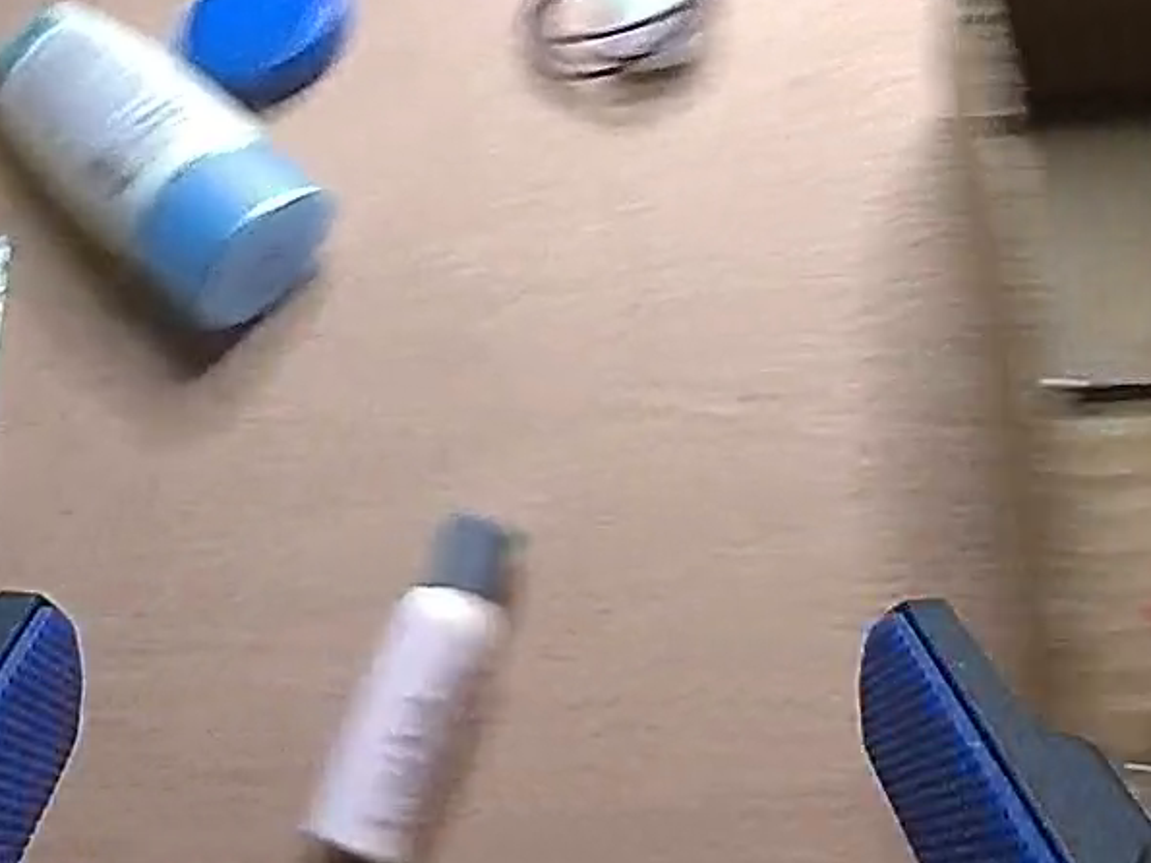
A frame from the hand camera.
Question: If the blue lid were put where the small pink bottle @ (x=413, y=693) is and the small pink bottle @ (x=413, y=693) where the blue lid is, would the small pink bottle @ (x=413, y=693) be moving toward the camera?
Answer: No

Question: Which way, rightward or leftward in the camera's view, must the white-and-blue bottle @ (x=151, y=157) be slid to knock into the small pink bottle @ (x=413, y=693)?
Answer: Rightward

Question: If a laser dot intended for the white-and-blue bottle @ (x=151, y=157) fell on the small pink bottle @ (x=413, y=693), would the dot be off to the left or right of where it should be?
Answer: Right

